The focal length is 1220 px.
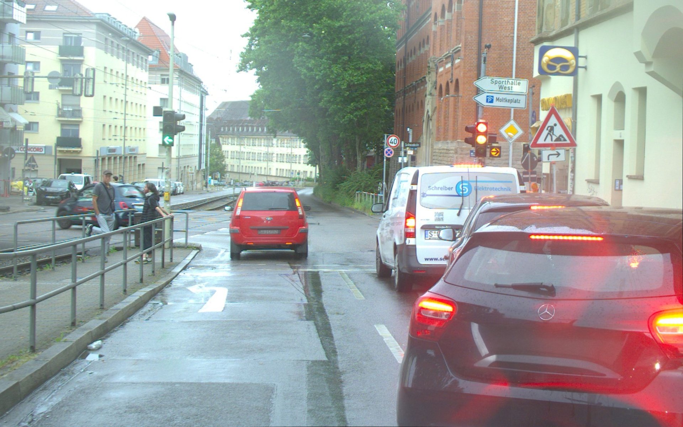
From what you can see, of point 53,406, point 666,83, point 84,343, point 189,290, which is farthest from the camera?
point 666,83

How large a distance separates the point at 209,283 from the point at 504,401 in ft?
45.8

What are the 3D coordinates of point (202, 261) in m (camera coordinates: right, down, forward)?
(-2.76, 1.05, 24.69)

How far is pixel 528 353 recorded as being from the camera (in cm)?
564

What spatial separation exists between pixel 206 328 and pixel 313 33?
6701 cm

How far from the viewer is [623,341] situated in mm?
5467

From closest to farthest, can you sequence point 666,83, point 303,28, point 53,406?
1. point 53,406
2. point 666,83
3. point 303,28

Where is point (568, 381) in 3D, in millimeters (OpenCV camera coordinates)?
(1049, 782, 5578)

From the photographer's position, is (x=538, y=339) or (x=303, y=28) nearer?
(x=538, y=339)

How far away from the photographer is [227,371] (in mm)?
9918

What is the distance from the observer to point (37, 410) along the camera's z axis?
810 cm

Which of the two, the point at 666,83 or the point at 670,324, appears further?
the point at 666,83

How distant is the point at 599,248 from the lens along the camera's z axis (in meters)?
5.61

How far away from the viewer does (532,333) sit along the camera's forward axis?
5.63 m

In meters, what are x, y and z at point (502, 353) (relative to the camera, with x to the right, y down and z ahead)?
(0.75, 0.66, 5.59)

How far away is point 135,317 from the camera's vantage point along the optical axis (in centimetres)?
1370

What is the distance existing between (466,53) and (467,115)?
2.88 m

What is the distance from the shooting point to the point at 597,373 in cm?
551

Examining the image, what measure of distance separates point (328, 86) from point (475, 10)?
23.3 m

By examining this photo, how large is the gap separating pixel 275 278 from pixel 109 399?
11.8 metres

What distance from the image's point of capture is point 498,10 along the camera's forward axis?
2132 inches

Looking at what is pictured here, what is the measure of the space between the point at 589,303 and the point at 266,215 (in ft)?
64.3

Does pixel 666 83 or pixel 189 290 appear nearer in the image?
pixel 189 290
